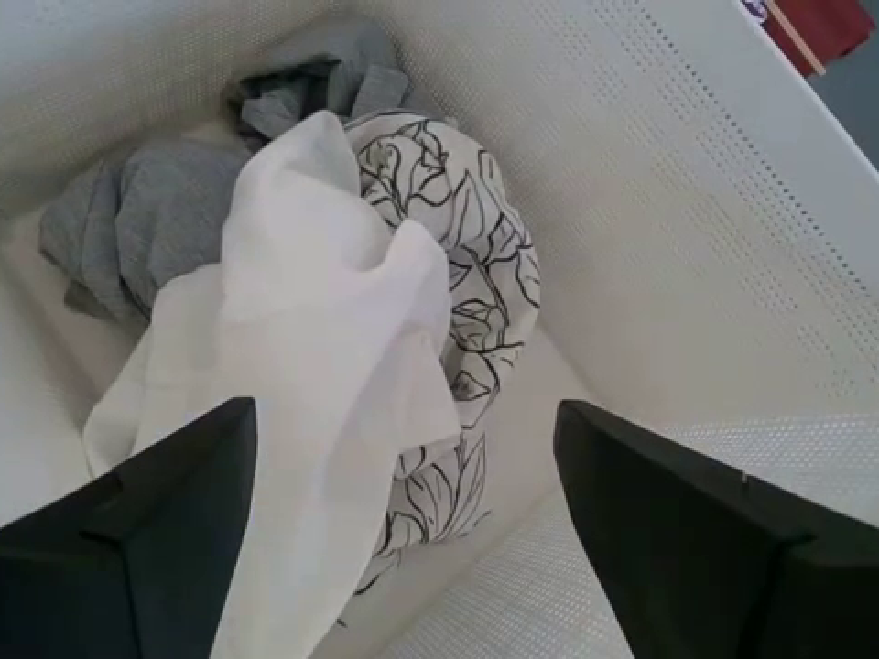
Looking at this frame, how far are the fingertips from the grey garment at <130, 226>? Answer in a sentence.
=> The gap between the jaw tips and the grey garment at <130, 226> is about 0.240 metres.
